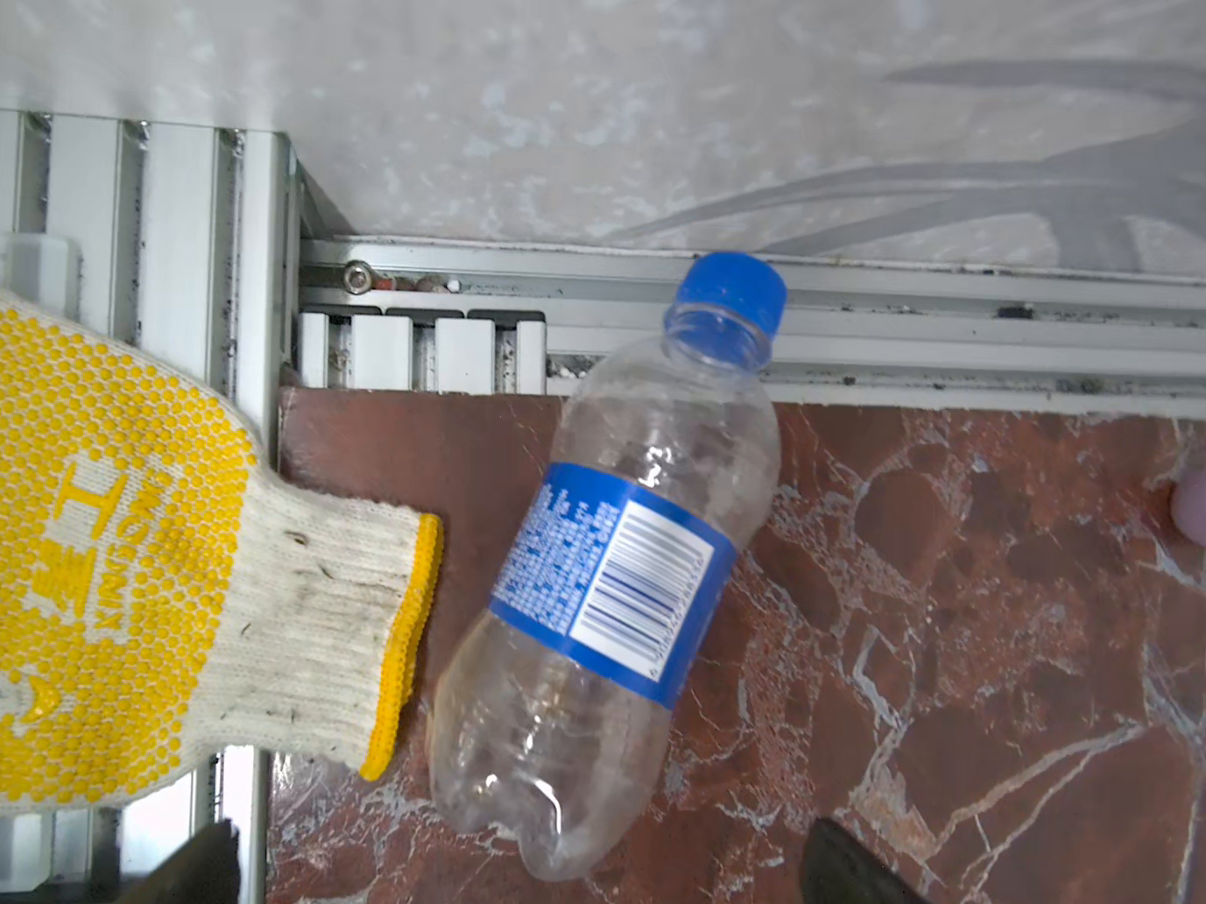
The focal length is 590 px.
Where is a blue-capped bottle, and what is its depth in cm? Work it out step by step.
Pixel: (559, 688)
Endpoints: (503, 826), (763, 264)
Span in the image = √((763 − 503)² + (826 − 264)²) = 619 px
Physical span ≈ 15.3 cm
Depth = focal length × physical span / span in the image = 590 × 15.3 / 619 = 14.6 cm
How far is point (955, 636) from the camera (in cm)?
20.7
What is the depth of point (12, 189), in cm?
18.5
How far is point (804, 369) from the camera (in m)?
0.23
